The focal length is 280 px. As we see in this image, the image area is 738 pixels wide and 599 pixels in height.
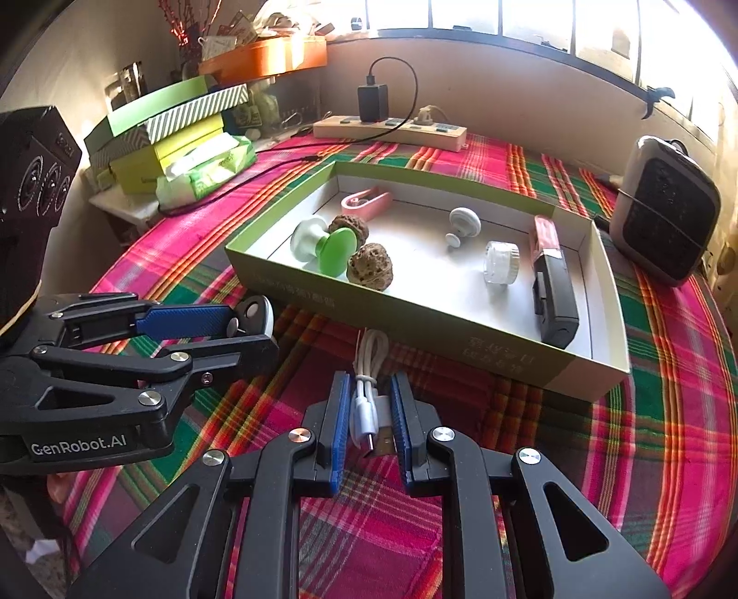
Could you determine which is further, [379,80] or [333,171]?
[379,80]

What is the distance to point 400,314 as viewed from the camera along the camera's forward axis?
13.2 cm

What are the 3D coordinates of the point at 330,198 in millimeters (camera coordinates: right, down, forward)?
(-35, -106, 257)

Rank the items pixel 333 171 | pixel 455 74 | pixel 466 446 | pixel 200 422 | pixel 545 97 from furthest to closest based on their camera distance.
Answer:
pixel 455 74 → pixel 545 97 → pixel 333 171 → pixel 200 422 → pixel 466 446

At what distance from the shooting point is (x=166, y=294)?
0.640ft

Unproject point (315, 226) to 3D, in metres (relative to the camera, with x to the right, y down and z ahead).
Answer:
(-0.034, -0.055, 0.181)

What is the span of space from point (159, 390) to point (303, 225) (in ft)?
0.44

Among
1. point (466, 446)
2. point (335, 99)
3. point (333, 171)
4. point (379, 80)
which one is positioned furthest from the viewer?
point (335, 99)

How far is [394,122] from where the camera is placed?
387 millimetres

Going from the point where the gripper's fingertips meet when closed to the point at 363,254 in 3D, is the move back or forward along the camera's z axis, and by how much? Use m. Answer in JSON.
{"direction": "forward", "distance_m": 0.027}

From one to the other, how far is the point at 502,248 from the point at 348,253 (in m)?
0.10

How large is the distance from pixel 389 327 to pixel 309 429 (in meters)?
0.07

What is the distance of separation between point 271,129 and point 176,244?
37.7 cm

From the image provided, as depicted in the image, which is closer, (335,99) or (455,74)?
(455,74)

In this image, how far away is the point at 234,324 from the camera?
143 mm

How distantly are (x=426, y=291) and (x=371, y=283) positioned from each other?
0.129 feet

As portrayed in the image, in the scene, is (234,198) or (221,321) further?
(234,198)

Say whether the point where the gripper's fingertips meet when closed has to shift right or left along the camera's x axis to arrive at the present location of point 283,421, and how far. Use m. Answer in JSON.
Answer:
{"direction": "left", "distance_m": 0.042}

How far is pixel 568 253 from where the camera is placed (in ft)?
0.64

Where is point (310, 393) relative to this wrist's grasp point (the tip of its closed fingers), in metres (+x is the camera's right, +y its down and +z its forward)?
(-0.030, 0.006, 0.009)

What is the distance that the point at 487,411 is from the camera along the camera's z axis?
12.5 centimetres

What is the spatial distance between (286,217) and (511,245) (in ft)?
0.54

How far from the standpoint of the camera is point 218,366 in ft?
0.31

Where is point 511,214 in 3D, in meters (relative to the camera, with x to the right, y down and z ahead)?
(0.121, -0.079, 0.205)

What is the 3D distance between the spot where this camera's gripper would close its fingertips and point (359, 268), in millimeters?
65

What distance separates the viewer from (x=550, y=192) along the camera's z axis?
0.916 ft

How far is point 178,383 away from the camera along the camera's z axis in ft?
0.25
